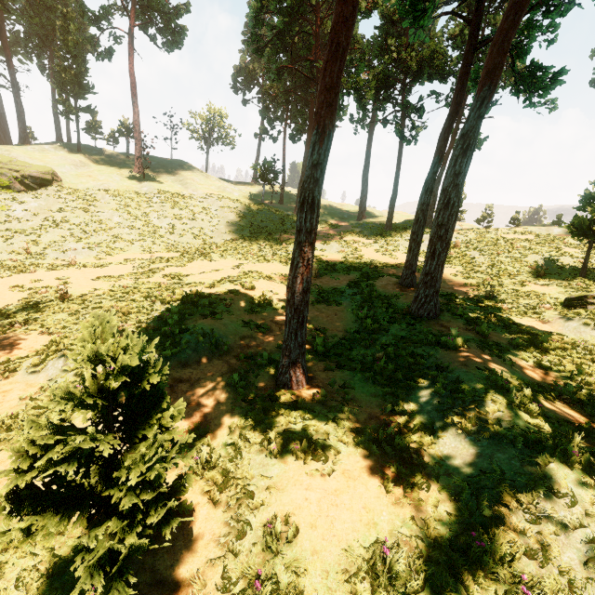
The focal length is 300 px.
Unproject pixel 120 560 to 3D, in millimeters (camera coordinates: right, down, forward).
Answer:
(-1575, 2336, 2646)

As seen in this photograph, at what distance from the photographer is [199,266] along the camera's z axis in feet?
66.8

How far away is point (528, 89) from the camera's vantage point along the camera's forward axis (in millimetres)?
13203

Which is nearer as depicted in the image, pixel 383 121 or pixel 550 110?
pixel 550 110

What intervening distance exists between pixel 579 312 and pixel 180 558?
15824 millimetres

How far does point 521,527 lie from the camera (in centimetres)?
418

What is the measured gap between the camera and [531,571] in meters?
3.78

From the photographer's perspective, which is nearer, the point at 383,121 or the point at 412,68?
the point at 412,68

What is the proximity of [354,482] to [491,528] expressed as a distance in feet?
6.44

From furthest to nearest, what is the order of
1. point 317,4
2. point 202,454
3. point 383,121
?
1. point 383,121
2. point 317,4
3. point 202,454

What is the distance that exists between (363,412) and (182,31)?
165ft

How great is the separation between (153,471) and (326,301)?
1232cm

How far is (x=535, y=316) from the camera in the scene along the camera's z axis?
13.2 m

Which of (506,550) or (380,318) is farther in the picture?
(380,318)

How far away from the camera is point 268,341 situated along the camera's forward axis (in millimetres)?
10461

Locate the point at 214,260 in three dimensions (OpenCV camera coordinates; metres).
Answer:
(-6.06, -2.68, 21.67)

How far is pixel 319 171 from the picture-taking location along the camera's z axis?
6.56 m

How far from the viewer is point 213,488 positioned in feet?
17.1

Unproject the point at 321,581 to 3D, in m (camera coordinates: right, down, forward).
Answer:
(0.31, 3.66, 3.83)

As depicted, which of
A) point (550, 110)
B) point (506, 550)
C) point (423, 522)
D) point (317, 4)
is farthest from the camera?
point (317, 4)

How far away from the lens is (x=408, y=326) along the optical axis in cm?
1060

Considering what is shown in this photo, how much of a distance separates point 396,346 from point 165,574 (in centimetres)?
774

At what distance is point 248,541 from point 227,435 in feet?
6.99
